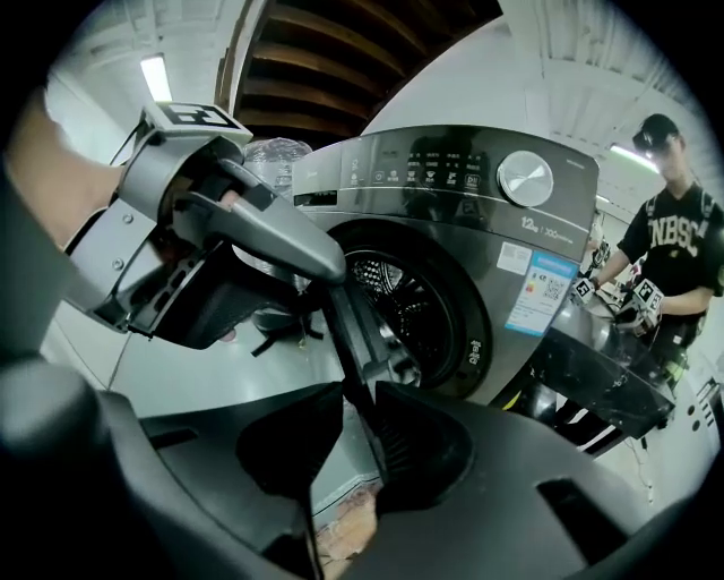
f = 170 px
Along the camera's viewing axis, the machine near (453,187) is one hundred seventy-eight millimetres out.
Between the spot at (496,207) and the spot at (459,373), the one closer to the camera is the spot at (496,207).
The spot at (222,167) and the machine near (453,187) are two hundred thirty-one millimetres apart.
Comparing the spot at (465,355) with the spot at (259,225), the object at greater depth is the spot at (465,355).
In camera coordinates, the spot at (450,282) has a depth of two hundred thirty-six millimetres.
